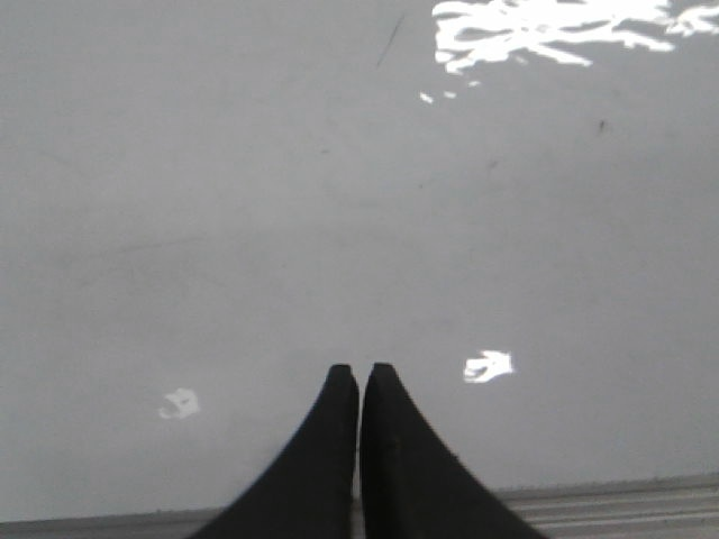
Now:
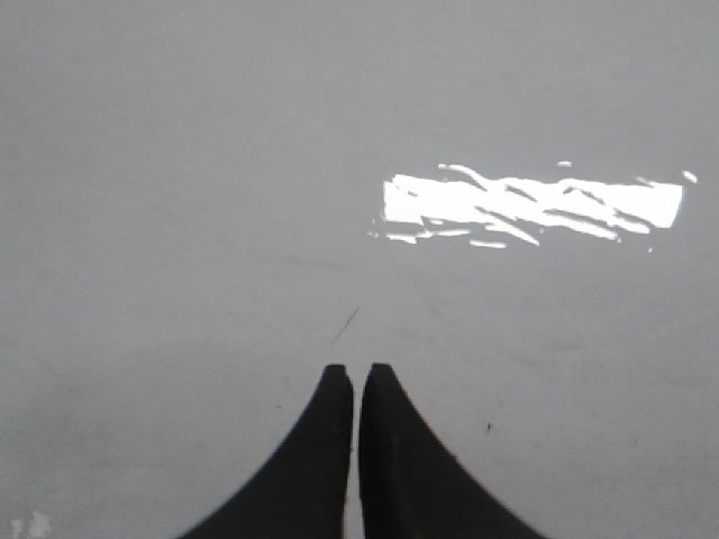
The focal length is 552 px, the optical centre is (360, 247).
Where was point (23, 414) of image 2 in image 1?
[42, 215]
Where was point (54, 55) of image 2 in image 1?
out of view
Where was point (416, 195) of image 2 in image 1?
out of view
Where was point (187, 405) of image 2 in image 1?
[217, 176]
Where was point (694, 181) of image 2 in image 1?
out of view
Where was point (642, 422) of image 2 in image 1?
out of view
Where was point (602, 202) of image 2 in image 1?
out of view
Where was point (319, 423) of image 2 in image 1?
on the gripper
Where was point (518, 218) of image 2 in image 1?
out of view
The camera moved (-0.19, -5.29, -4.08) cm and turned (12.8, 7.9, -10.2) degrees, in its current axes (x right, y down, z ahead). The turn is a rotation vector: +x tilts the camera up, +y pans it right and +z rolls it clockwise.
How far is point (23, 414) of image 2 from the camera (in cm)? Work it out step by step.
In image 1: (42, 215)
Lens distortion: small
With the camera's turn undone = (42, 215) rotated by (-12.8, -7.9, 10.2) degrees = (-68, 273)
Shift in y = 273 − 414 = -141 px
Pixels from centre = 273 − 247 = 26 px
Depth = (focal length × move down − pixels from centre × move ahead) ÷ shift = (552 × (-5.29) − 26 × (-4.08)) ÷ (-141) = (-2920.08 − (-106.08)) ÷ (-141) = -2814 ÷ (-141) = 20.0 cm
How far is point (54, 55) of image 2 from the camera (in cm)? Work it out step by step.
In image 1: out of view, so can't triangulate
Depth ≈ 24.5 cm
